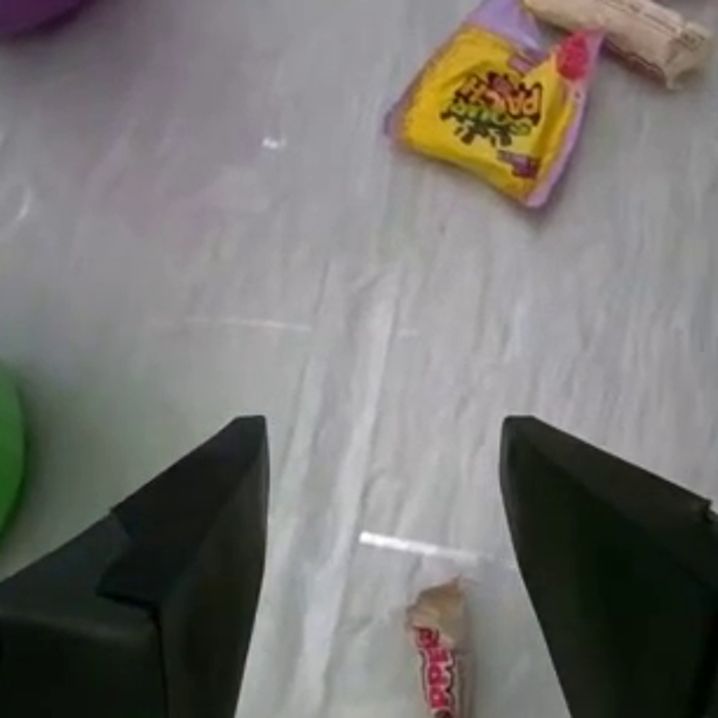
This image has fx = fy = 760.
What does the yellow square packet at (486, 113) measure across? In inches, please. 2.6
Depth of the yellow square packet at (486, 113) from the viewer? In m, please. 0.303
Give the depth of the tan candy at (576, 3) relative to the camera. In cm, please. 31.1
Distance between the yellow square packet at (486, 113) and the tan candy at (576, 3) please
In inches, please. 2.4
